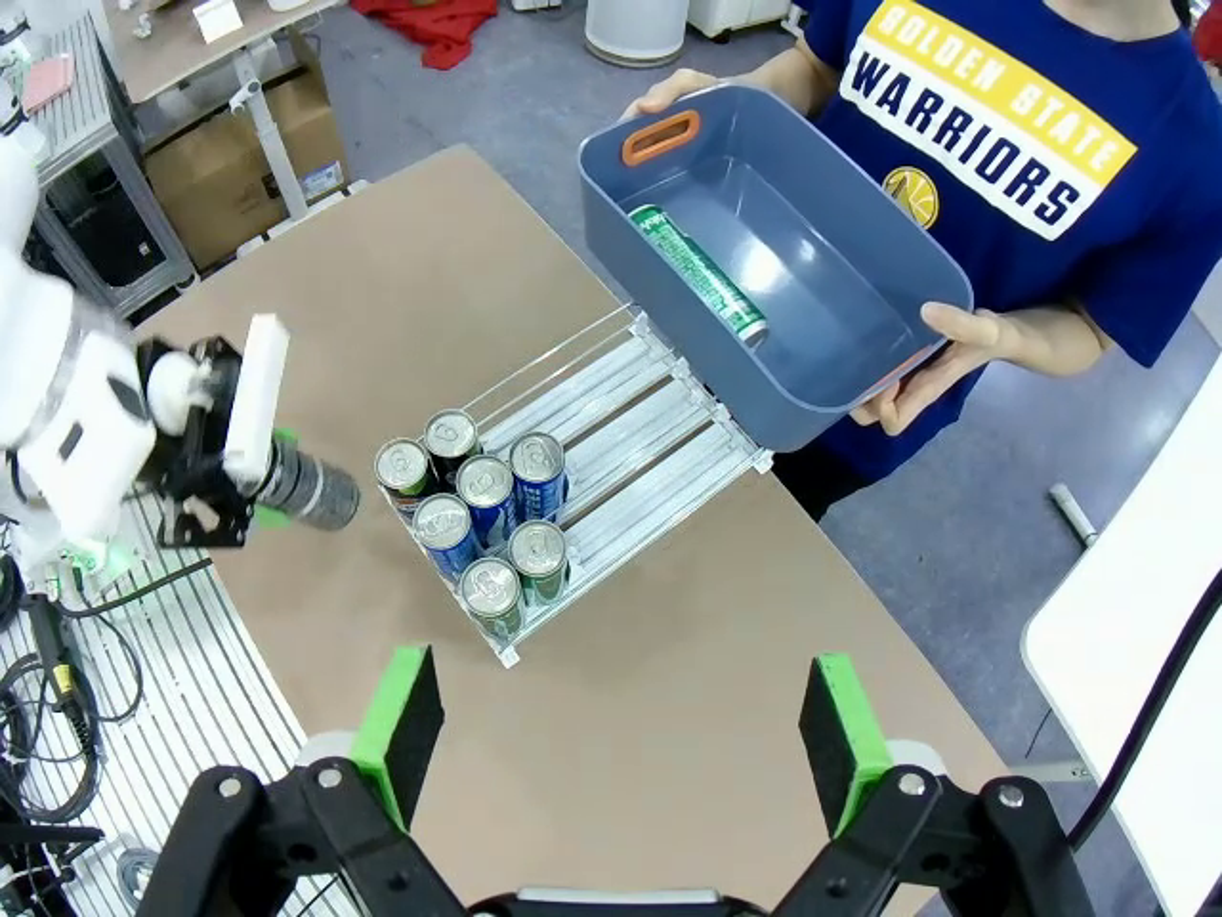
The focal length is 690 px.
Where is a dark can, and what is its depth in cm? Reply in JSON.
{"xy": [485, 478], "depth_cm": 61.0}
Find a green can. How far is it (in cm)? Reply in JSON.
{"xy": [537, 545], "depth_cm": 59.2}
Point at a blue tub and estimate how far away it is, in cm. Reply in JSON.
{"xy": [833, 262], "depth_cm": 55.3}
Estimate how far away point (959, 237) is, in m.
0.556
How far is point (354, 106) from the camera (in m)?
2.186
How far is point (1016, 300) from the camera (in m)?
0.556
